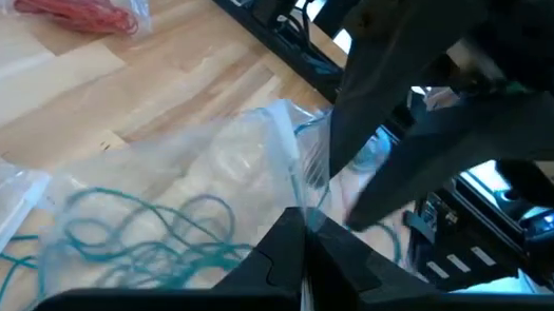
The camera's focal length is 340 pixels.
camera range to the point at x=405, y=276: 6.3 centimetres.
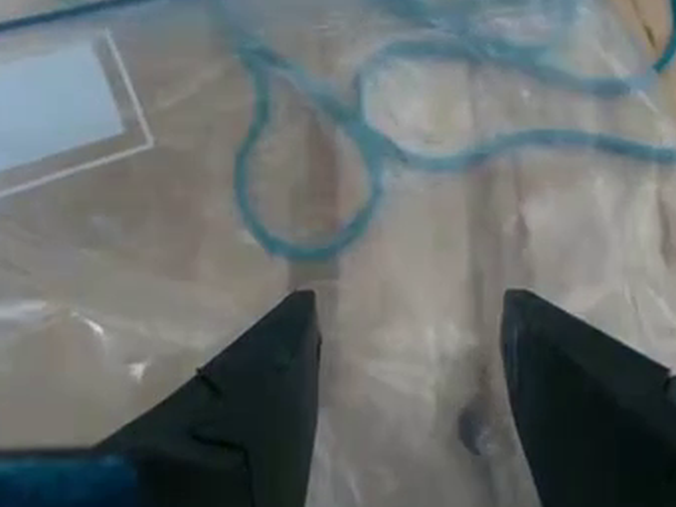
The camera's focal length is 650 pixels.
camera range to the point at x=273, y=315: 9.4 centimetres.
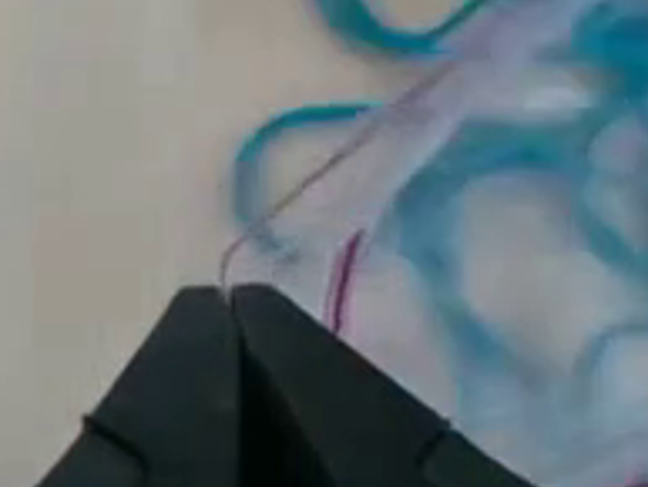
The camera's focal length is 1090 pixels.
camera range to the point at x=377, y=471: 7.2 centimetres.
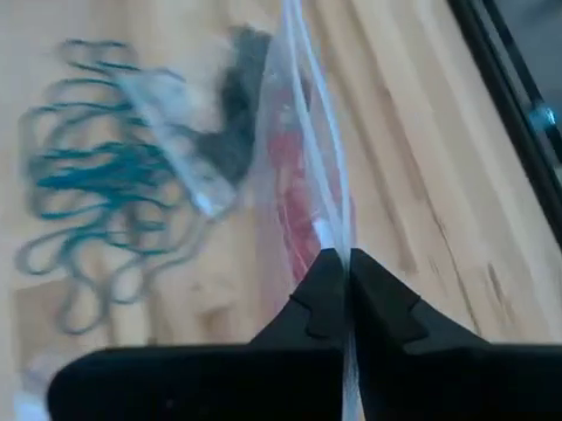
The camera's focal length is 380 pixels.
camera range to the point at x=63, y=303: 32.1 centimetres.
